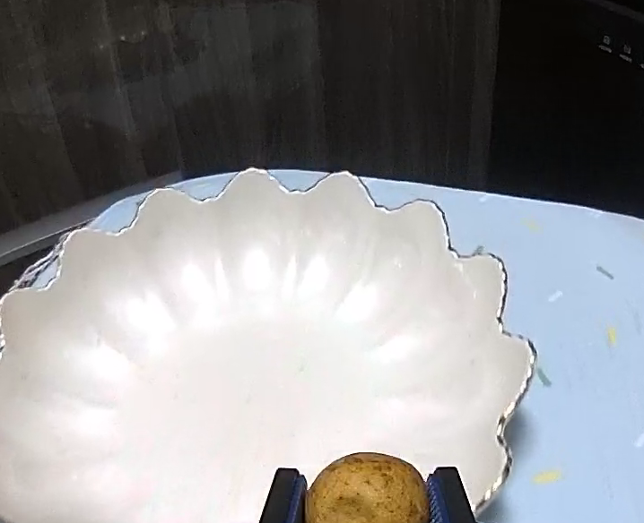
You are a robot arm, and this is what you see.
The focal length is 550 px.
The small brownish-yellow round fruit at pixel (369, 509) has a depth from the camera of 9.9 cm.
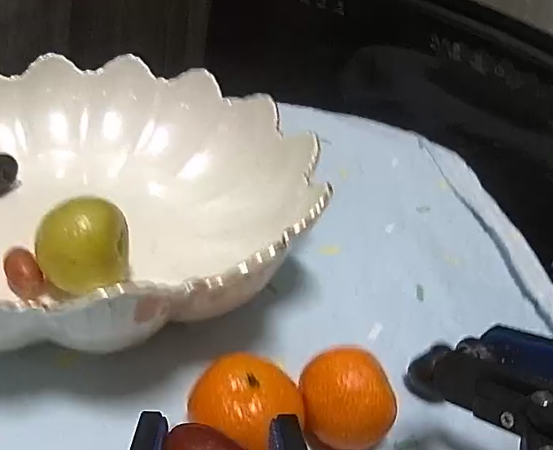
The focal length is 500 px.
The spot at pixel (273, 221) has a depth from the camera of 27.2 cm.
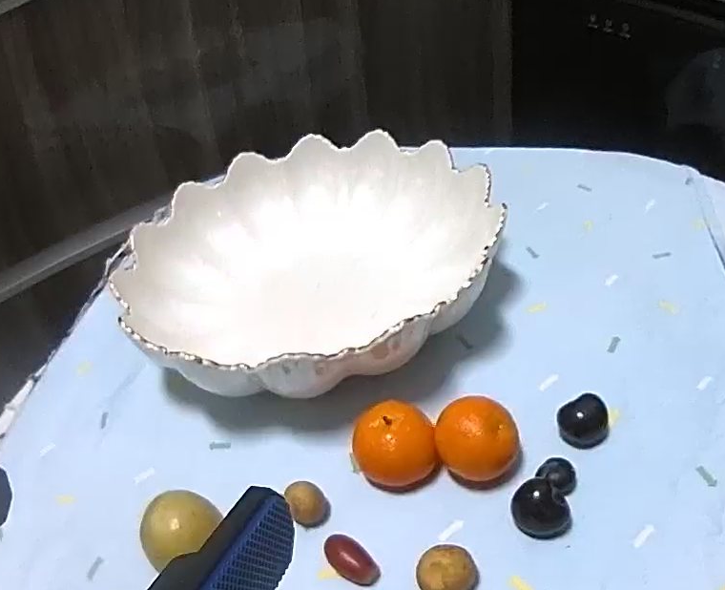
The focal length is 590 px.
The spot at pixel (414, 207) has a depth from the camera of 47.8 cm.
